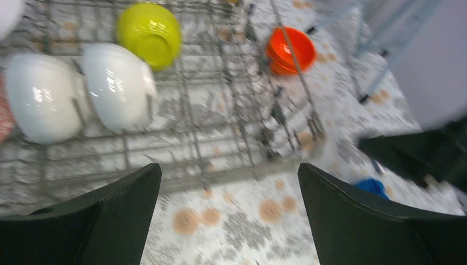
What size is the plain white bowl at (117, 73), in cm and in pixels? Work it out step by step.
Physical size ≈ 10.9 cm
Edge pixels: (111, 43), (131, 128)
Apparent size = √((131 - 111)² + (128 - 43)²) = 87 px
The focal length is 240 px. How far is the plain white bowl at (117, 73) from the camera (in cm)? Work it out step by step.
Distance from the camera = focal length × physical size / apparent size = 240 × 10.9 / 87 = 30.1 cm
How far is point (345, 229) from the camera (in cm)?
8.9
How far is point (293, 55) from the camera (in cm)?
53.0
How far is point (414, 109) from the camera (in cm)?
65.0
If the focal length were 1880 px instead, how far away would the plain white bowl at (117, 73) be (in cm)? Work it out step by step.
Distance from the camera = focal length × physical size / apparent size = 1880 × 10.9 / 87 = 235.5 cm
